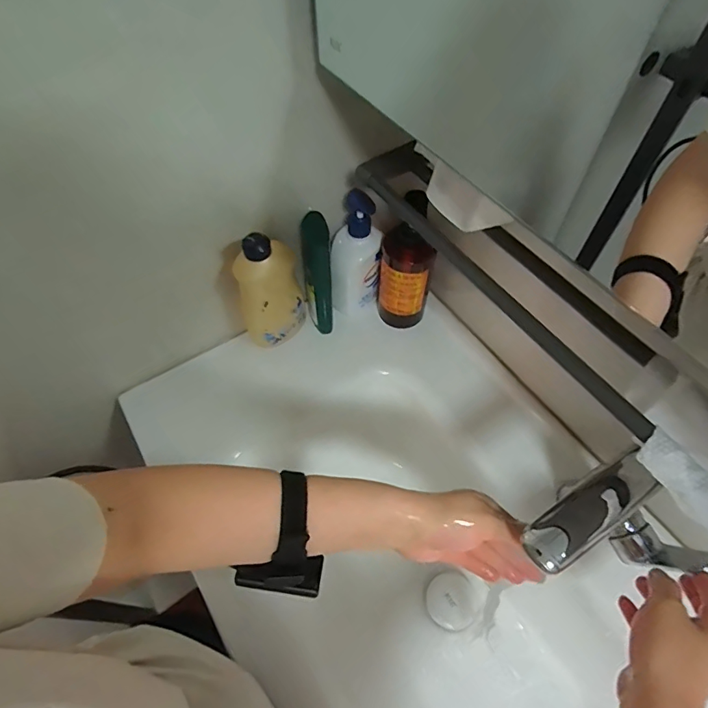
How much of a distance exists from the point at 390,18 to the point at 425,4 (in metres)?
0.05

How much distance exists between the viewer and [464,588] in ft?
1.96

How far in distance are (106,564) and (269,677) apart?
1.569 ft

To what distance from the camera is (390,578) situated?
2.015ft

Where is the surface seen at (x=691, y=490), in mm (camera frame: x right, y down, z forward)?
(230, 93, 308)

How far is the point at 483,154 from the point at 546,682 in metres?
0.81

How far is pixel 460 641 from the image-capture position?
589 mm

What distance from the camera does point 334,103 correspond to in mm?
579

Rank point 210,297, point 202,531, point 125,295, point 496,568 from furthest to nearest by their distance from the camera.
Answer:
point 210,297 → point 125,295 → point 496,568 → point 202,531

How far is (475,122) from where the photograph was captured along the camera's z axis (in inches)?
28.83

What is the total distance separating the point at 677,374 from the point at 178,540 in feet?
1.25

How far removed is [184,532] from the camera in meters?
0.30

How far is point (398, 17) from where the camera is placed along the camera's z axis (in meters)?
0.50

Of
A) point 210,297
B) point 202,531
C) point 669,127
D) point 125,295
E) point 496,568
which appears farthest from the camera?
point 669,127

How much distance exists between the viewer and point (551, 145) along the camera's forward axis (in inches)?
34.21

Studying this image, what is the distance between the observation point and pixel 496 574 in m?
0.43

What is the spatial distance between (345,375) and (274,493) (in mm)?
314

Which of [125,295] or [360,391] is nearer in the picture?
[125,295]

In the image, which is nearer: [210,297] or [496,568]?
[496,568]

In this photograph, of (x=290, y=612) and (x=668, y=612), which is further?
(x=290, y=612)

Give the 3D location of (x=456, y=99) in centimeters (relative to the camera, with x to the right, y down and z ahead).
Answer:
(15.2, -37.6, 66.8)

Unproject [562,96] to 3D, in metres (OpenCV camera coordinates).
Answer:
(0.356, -0.441, 0.775)

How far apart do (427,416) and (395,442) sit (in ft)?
0.19
